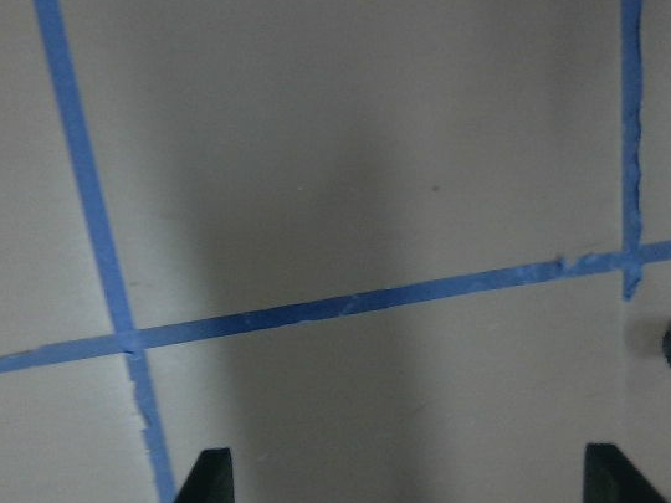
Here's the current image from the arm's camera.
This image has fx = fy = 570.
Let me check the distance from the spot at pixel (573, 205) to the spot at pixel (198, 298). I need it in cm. About 17.7 cm.
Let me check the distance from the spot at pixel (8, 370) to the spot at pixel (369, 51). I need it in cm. About 21.5 cm.
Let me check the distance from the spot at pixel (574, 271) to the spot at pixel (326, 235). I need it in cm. About 12.0 cm.
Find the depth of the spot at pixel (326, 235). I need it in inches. About 10.2 in.
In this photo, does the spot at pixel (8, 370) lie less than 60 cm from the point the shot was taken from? Yes.
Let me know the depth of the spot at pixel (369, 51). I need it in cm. About 23.9 cm.
